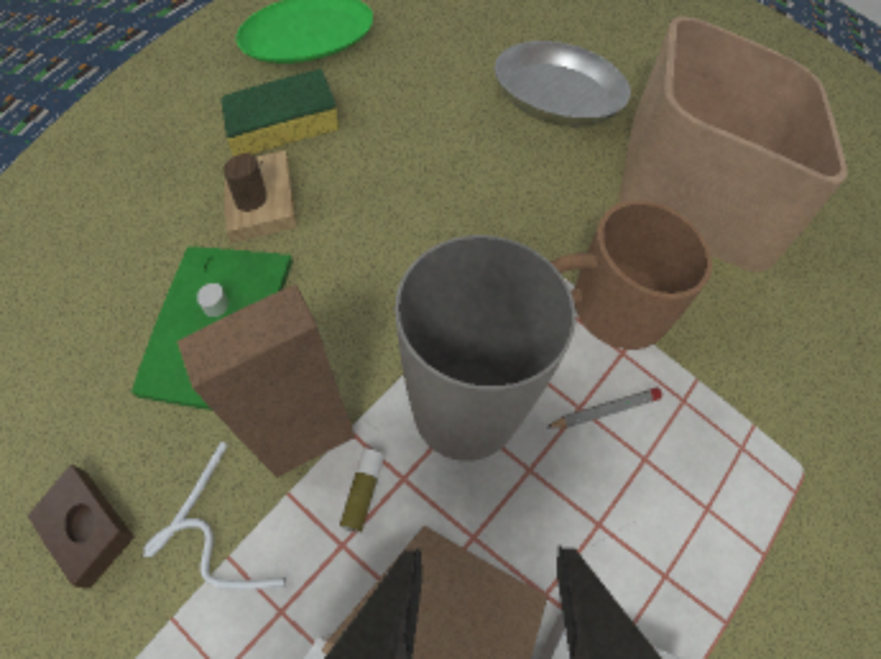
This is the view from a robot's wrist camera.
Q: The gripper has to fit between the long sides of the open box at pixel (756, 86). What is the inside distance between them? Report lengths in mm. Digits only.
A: 147
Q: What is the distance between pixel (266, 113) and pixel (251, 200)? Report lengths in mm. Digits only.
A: 103
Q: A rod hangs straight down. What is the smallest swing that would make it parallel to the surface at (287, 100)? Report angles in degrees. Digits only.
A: 89
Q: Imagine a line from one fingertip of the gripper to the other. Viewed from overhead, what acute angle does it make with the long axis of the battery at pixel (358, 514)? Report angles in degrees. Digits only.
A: 76
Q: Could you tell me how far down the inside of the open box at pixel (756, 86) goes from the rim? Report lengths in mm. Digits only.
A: 115
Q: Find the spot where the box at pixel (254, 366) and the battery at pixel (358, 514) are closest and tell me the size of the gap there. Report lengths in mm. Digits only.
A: 12
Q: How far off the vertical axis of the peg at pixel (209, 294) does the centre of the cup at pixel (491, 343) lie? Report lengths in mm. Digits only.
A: 195
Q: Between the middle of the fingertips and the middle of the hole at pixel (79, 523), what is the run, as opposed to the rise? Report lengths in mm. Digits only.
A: 243
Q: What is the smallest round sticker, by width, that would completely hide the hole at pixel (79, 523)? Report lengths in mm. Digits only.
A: 26
